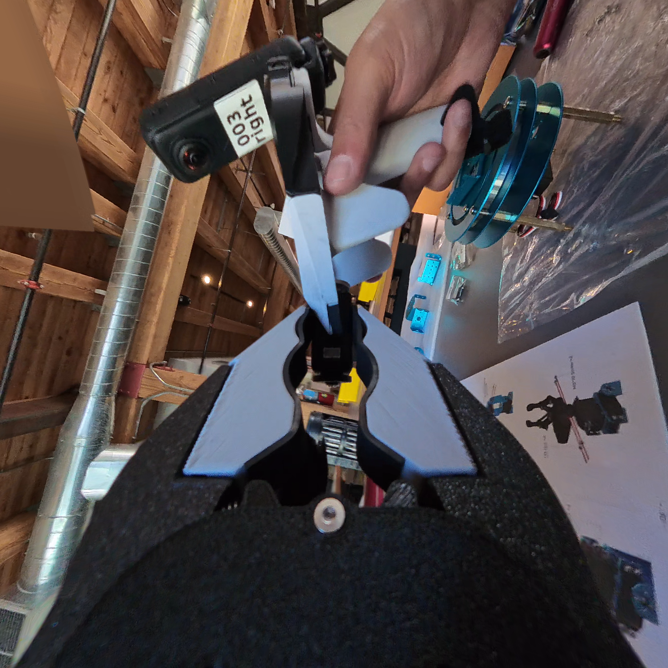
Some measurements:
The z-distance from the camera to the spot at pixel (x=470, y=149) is 185 mm.
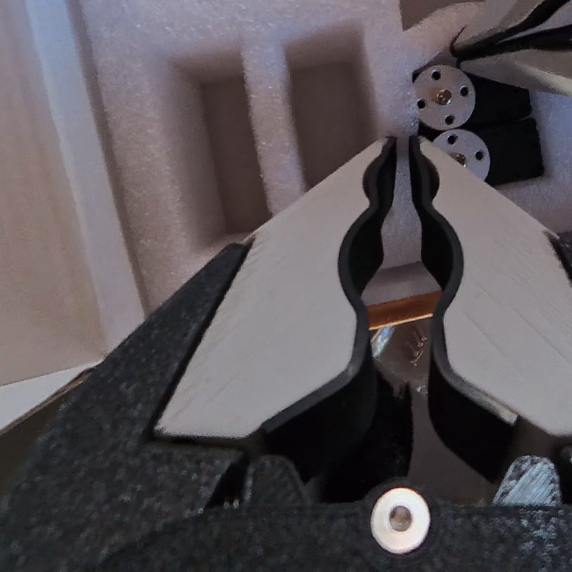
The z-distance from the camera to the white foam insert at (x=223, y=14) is 136 mm.
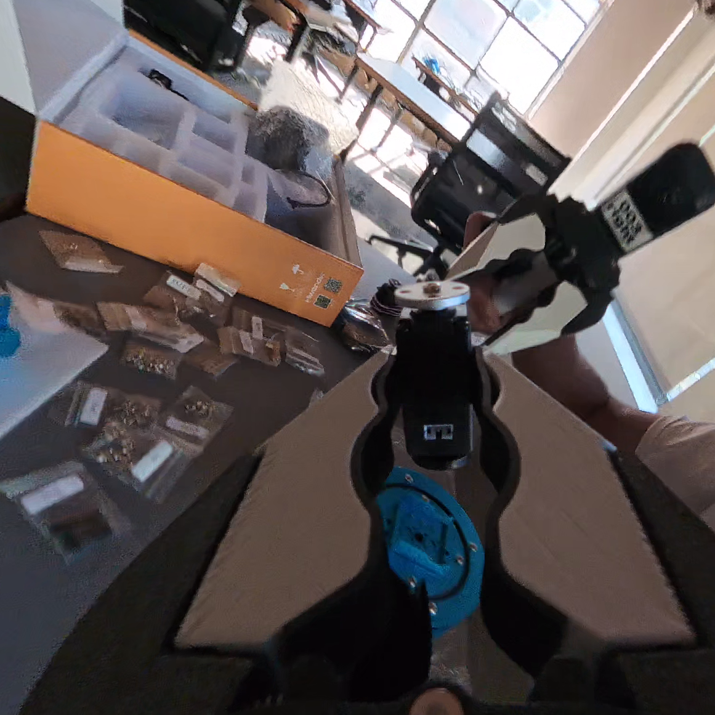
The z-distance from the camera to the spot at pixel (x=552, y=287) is 315 mm.
